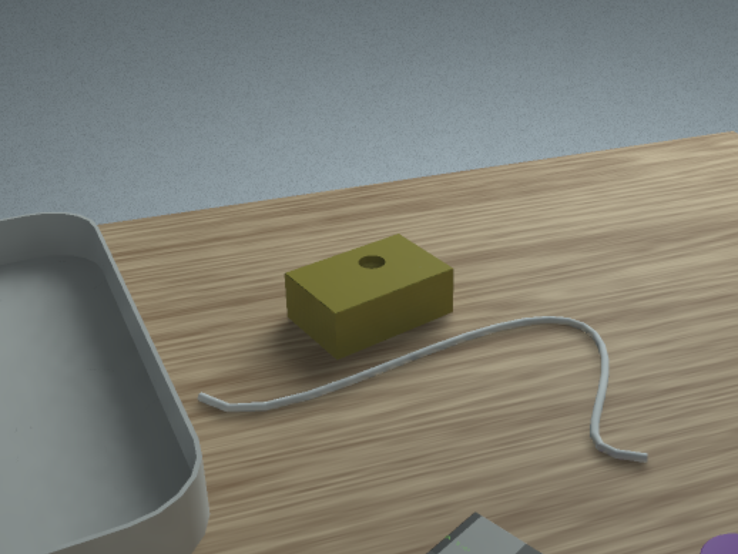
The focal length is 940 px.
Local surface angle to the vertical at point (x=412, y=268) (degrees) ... 90
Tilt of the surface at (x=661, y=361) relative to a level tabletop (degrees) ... 0
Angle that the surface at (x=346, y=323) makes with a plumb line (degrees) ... 0
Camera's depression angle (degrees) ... 31
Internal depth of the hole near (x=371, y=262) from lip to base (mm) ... 5
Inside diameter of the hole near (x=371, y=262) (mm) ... 17
